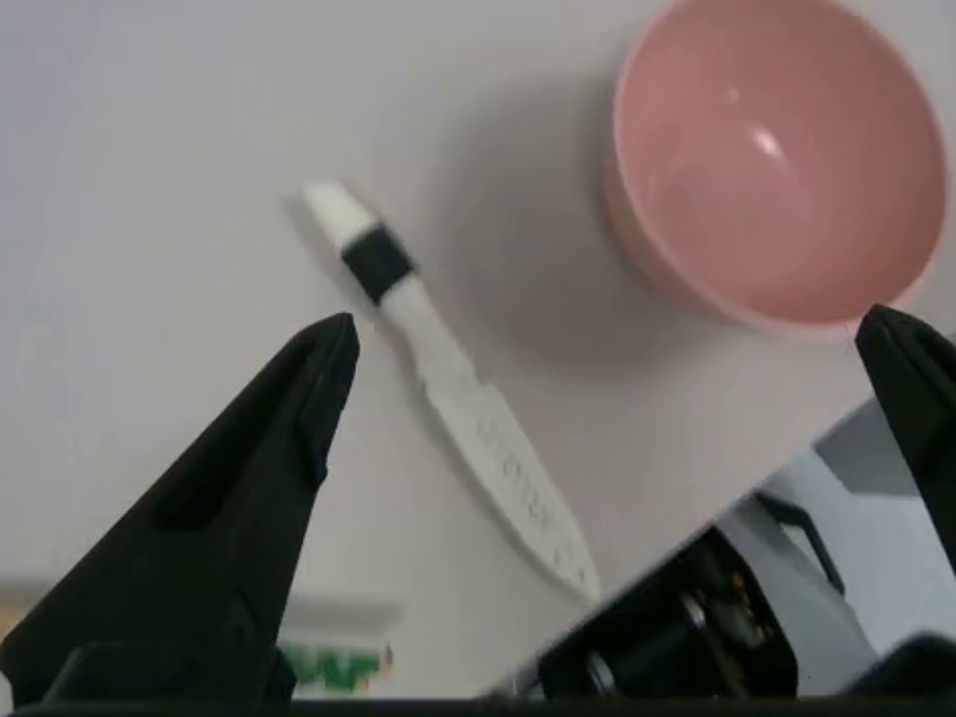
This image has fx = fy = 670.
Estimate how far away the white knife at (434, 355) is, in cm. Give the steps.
Actual span ≈ 21.6 cm
Edges: (322, 183), (594, 601)
Apparent span = sqrt((594 - 322)^2 + (601 - 183)^2) = 499 px
Depth = focal length * actual span / apparent span = 670 * 21.6 / 499 = 29.0 cm
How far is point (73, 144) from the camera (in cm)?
27.3
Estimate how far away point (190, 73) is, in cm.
28.8
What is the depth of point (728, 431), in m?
0.323
